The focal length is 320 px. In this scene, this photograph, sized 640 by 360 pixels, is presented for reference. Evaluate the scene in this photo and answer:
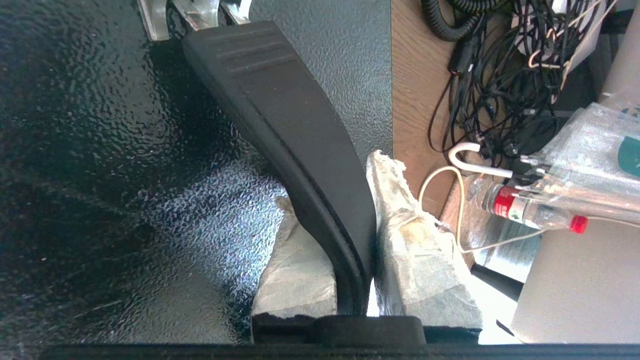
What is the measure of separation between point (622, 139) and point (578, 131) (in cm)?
5.3

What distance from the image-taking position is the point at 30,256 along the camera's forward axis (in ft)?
0.459

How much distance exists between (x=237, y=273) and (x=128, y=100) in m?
0.127

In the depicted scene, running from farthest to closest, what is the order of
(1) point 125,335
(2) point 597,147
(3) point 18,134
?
(2) point 597,147
(1) point 125,335
(3) point 18,134

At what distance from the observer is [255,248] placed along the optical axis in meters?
0.222

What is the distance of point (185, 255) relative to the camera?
189mm

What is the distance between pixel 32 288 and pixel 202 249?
0.077 m

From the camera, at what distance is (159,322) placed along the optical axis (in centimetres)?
19.2

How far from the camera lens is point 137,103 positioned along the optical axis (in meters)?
0.148

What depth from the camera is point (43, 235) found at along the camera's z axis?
0.140 meters

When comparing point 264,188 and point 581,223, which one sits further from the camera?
point 581,223

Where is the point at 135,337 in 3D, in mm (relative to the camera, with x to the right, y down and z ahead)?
(-107, 88, 183)

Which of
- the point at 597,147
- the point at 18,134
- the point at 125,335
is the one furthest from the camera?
the point at 597,147

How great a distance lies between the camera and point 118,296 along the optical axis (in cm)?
17.1

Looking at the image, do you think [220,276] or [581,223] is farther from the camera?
[581,223]

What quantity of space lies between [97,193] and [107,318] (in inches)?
2.81

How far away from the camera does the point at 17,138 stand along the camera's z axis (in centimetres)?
12.4

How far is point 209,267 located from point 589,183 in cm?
53.4

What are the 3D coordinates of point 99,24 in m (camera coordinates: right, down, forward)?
(-0.092, -0.065, 0.131)

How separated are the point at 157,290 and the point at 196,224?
0.141 ft

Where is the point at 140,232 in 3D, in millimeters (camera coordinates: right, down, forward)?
(-95, 26, 167)

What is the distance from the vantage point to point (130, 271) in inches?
6.73
